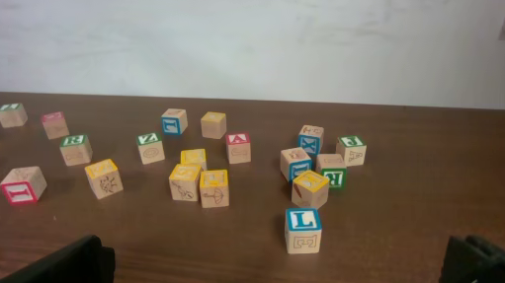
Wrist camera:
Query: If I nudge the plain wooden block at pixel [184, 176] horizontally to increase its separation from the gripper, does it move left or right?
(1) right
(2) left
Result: (2)
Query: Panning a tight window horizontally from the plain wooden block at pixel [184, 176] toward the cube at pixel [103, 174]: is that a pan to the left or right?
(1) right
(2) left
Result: (2)
